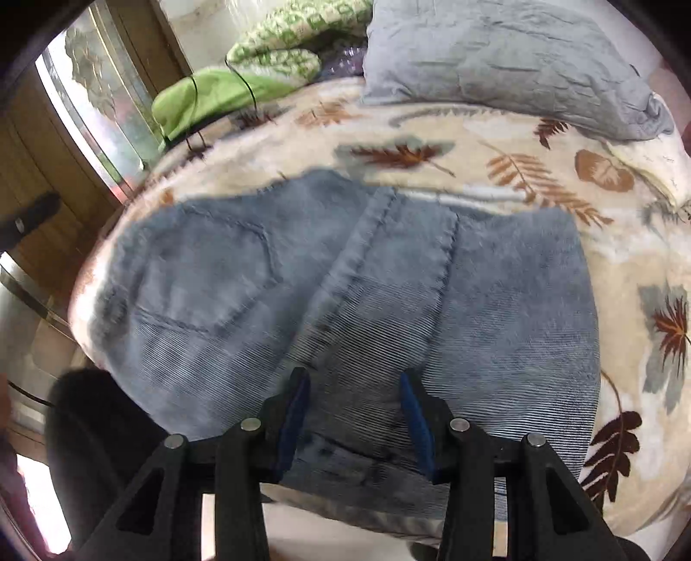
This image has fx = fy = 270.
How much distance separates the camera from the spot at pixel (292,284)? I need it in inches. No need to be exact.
About 7 inches

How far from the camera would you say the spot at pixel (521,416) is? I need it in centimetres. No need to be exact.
About 10 centimetres

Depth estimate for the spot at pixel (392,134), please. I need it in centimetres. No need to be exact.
About 31 centimetres

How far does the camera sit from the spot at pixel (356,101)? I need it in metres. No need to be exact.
About 0.41 metres

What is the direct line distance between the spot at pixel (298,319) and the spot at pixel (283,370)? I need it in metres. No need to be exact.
About 0.03 metres

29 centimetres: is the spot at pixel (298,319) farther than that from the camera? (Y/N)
N

